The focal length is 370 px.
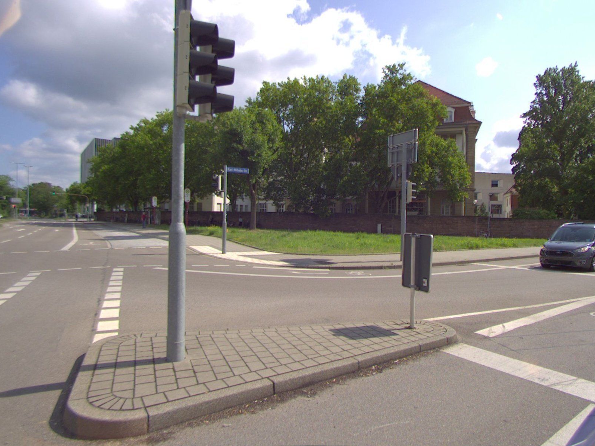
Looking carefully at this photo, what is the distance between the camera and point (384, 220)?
4354 cm

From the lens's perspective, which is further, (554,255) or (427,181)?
(427,181)

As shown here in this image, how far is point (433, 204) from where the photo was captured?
5351 centimetres

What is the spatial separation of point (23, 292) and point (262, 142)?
23.0 metres

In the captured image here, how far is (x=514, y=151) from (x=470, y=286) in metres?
72.1

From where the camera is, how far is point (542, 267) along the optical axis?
546 inches

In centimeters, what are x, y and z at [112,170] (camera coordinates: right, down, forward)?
(-2955, -821, 6067)

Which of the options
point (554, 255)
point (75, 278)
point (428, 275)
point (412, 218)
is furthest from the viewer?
point (412, 218)

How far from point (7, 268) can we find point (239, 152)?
66.2 feet

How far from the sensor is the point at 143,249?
15.8 meters

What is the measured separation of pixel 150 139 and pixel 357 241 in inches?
1808

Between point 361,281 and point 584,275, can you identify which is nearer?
point 361,281

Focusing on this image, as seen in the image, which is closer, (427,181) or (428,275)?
(428,275)

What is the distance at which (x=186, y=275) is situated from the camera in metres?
9.74

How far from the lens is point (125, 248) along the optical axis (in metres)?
15.9

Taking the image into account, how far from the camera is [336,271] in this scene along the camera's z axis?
1204cm

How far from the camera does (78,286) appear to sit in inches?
315

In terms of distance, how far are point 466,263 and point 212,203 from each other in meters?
65.7

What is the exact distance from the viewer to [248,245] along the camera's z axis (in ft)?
60.6

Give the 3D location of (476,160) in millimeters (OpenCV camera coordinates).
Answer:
(25608, -8572, 51529)

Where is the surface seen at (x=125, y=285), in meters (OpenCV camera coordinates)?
(-3.68, 1.29, 8.12)

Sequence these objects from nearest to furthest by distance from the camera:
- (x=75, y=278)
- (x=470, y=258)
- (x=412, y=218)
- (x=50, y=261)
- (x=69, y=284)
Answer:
(x=69, y=284) → (x=75, y=278) → (x=50, y=261) → (x=470, y=258) → (x=412, y=218)

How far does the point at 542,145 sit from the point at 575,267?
4375 cm
